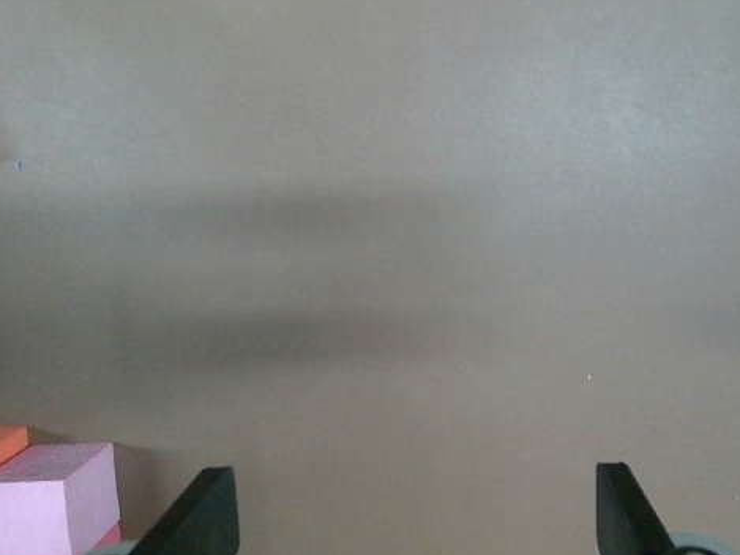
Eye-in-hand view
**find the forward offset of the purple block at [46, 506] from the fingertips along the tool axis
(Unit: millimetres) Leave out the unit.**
221

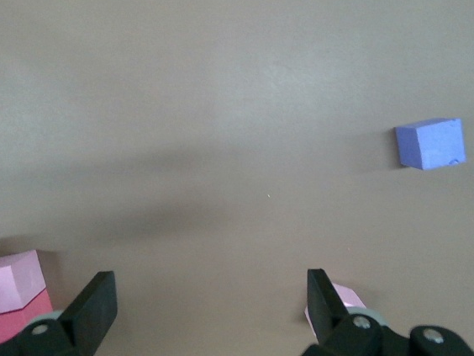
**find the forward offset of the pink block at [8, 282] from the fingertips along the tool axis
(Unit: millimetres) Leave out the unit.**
267

